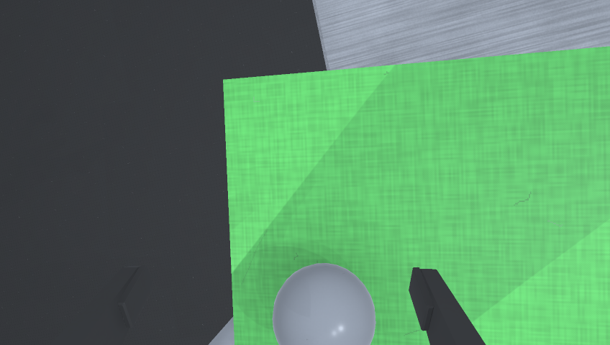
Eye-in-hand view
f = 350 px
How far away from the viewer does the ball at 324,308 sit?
Roughly 16.4 cm
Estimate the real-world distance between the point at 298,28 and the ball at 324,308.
Roughly 113.8 cm
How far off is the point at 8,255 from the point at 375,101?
Roughly 177.8 cm
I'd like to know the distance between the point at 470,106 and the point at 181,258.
Roughly 125.6 cm
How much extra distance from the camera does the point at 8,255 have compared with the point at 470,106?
Roughly 121.9 cm
